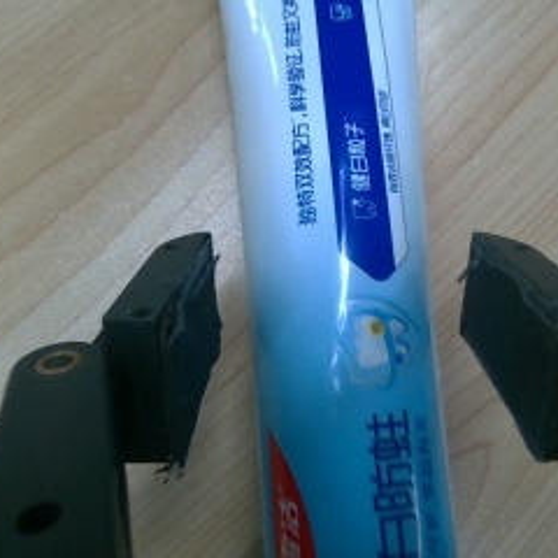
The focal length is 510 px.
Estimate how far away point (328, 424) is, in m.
0.099
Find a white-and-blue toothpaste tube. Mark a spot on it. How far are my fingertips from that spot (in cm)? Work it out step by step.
Where the fingertips would meet: at (355, 308), depth ≈ 11.2 cm
White-and-blue toothpaste tube: at (322, 54), depth ≈ 10.6 cm
Ahead = object depth - fingertip depth = 10.6 - 11.2 = -0.6 cm
Right of the fingertips ≈ -0.7 cm
Down from the fingertips ≈ -5.4 cm
Straight-line distance = sqrt(ahead^2 + right^2 + down^2) = sqrt((-0.6)^2 + (-0.7)^2 + (-5.4)^2) = 5.5 cm
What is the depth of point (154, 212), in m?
0.127
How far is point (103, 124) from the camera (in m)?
0.129
